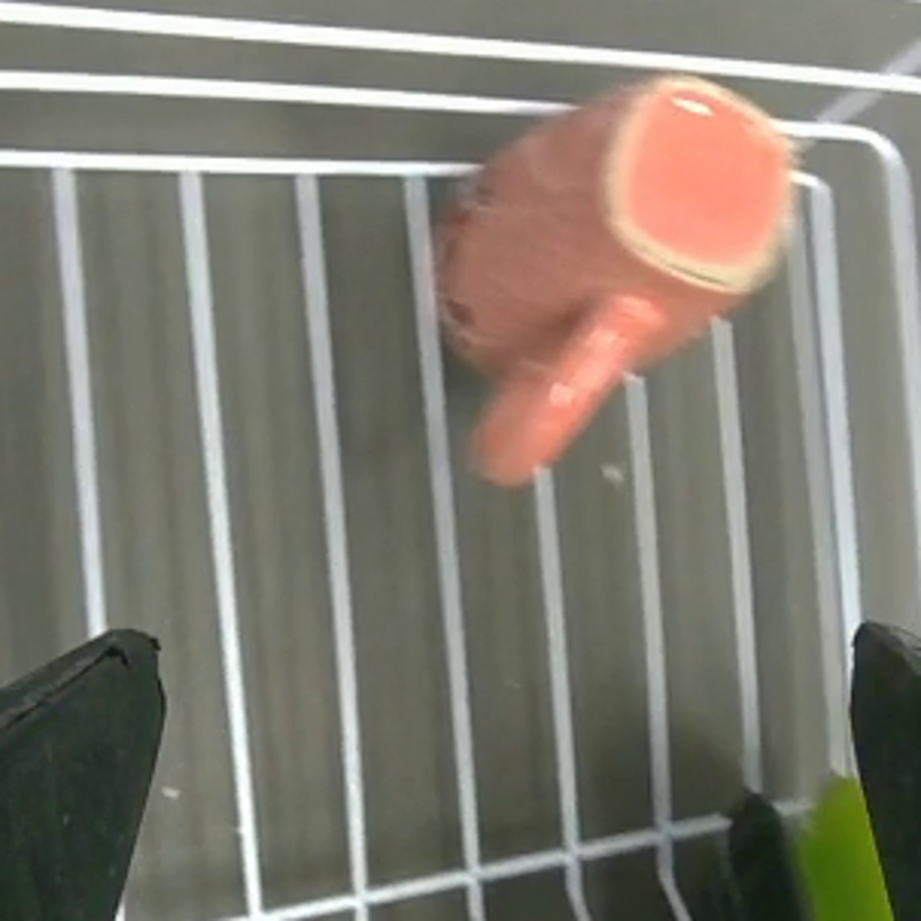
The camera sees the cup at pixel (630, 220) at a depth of 10 inches.
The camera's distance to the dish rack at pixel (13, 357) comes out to 12 inches.
